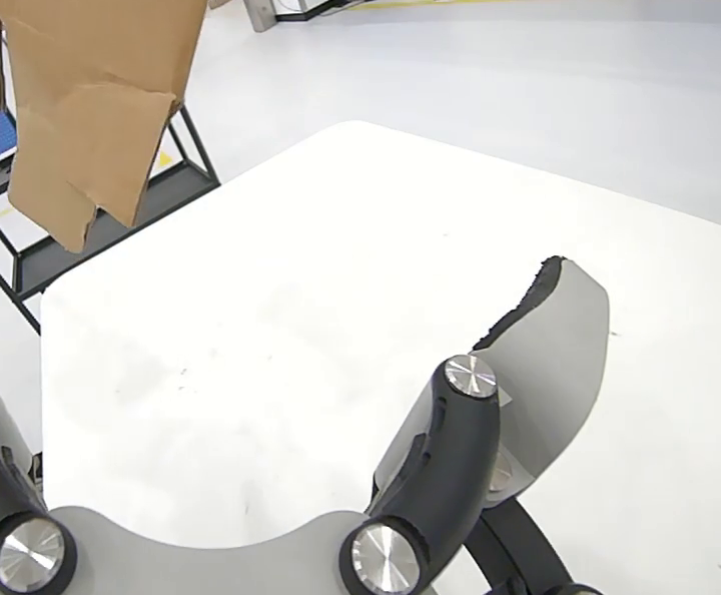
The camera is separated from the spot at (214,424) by 41.7 cm.
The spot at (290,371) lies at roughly 44.1 cm from the camera.
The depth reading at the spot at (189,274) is 59.0 cm.
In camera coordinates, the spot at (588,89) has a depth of 202.9 cm.
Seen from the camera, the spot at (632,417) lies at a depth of 35.4 cm.
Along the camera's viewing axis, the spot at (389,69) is 279.6 cm out.
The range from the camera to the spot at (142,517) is 36.6 cm.
